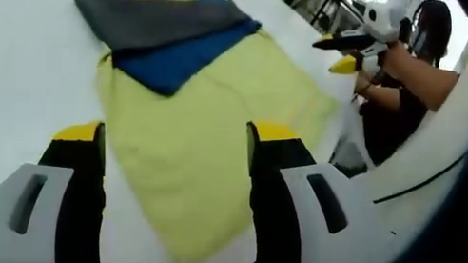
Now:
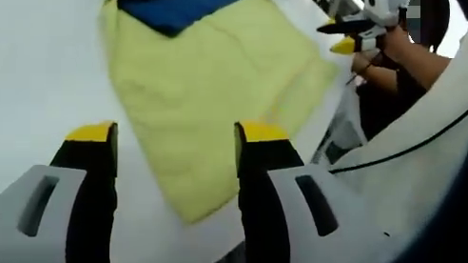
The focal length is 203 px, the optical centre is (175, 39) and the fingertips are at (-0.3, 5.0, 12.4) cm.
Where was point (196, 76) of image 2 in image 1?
[193, 136]
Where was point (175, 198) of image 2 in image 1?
[175, 247]
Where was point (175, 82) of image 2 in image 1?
[173, 145]
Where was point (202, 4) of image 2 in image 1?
[199, 53]
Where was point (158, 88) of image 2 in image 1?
[155, 152]
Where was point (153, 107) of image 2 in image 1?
[151, 170]
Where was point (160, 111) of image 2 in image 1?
[158, 175]
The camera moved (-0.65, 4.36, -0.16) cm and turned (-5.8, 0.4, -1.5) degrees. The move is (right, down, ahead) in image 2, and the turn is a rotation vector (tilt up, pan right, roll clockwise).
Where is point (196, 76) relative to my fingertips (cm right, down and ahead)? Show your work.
Same point in image 1: (193, 136)
Lens distortion: too large to triangulate
Depth by eye ~ 20.2 cm
Right of the camera = (x - centre x) * depth / focal length = (196 - 175) * 20.2 / 203 = 2.1 cm
Down from the camera = (y - centre y) * depth / focal length = (76 - 39) * 20.2 / 203 = 3.7 cm
From the fingertips = (right, down, depth) - fingertips = (2.1, 3.7, 20.2) - (-0.3, 5.0, 12.4) = (2.4, -1.3, 7.8) cm
Would closing now pinch that exact spot? no
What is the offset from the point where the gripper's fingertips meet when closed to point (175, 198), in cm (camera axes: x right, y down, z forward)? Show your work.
Same point in image 1: (175, 247)
Lens distortion: too large to triangulate
Depth by eye ~ 11.6 cm
Right of the camera ~ 0.0 cm
Down from the camera ~ 11.8 cm
From the fingertips = (right, down, depth) - fingertips = (0.0, 11.8, 11.6) - (-0.3, 5.0, 12.4) = (0.3, 6.8, -0.8) cm
Would closing now pinch that exact spot? no
